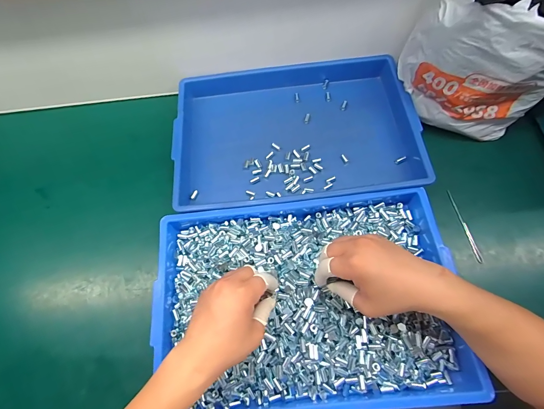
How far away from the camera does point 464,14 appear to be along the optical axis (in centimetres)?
37.8

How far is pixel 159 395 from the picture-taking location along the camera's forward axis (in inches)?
11.24

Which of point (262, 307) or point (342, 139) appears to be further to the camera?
point (342, 139)

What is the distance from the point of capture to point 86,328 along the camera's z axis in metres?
0.456

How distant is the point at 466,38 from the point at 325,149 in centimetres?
24.7

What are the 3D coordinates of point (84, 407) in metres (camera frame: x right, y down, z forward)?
(-0.265, 0.287, 0.409)

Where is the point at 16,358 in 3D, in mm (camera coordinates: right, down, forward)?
(-392, 235, 445)

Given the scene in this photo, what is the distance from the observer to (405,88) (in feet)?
1.739

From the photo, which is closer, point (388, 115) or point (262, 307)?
point (262, 307)

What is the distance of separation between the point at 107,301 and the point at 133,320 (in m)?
0.057

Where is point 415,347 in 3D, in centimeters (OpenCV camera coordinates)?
(18.6, 18.6, 37.6)

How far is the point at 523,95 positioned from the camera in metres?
0.453

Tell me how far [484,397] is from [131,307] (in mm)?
495

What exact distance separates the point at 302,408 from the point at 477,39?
0.539m

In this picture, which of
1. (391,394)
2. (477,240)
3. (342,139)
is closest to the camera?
(391,394)

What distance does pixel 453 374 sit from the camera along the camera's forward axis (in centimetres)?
38.8

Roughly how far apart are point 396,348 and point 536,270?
0.895 feet

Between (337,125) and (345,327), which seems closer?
(345,327)

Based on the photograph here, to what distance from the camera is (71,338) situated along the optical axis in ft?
1.485

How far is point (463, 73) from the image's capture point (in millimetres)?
433

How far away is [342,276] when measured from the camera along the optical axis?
1.119 feet

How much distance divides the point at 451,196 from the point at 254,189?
33.4 cm

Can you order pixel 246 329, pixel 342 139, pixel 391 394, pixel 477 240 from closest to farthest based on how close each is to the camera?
pixel 246 329 → pixel 391 394 → pixel 477 240 → pixel 342 139
